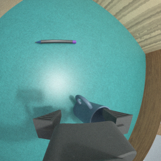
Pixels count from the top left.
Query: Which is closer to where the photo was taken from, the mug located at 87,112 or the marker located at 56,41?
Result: the mug
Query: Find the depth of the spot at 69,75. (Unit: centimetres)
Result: 26.4 centimetres
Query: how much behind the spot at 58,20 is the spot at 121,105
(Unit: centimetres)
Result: 10.0 centimetres
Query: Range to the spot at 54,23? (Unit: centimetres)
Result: 25.2 centimetres
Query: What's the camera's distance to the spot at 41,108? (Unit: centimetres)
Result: 21.7 centimetres
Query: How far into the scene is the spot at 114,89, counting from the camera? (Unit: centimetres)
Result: 34.5 centimetres
